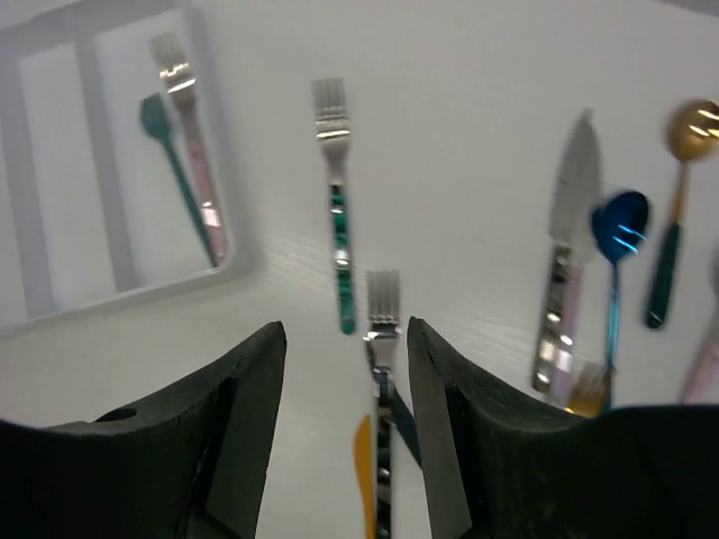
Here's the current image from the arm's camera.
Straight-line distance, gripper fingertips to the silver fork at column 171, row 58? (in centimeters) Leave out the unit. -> 36
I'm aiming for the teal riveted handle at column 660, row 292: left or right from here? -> right
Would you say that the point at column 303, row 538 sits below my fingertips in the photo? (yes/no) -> Yes
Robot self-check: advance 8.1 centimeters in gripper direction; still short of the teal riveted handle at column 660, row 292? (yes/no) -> Yes
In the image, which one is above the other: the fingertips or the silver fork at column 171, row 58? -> The silver fork at column 171, row 58
